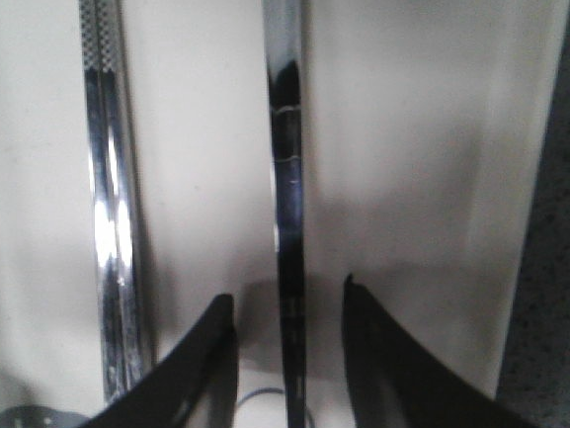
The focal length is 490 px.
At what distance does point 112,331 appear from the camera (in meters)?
0.13

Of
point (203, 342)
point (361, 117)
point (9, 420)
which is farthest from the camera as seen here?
point (9, 420)

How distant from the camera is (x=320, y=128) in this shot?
11.6 centimetres

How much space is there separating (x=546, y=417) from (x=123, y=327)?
0.371 feet

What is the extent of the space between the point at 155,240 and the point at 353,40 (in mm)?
69

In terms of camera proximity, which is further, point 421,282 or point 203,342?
point 421,282

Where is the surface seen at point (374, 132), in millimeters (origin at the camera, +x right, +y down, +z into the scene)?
(21, -19, 115)

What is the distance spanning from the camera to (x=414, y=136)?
0.12m

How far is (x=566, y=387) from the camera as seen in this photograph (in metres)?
0.13

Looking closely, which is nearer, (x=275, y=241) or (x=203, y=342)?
(x=203, y=342)

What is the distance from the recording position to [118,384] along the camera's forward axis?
131mm

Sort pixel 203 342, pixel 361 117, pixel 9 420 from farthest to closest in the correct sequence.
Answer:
pixel 9 420 > pixel 361 117 > pixel 203 342

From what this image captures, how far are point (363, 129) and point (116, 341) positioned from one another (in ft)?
0.27

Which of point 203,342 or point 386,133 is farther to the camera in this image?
point 386,133

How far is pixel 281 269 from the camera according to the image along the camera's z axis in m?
0.12

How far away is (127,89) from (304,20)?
45 mm

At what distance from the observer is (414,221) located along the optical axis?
4.72 inches

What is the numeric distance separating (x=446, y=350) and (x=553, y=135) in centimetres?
5.9

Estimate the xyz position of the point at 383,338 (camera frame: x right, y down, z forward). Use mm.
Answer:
(18, 22, 89)

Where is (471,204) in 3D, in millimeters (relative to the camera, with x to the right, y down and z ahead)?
(45, -2, 118)

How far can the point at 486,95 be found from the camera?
0.364 feet

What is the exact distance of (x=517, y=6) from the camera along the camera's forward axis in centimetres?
10.6

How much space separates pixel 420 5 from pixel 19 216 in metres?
0.11
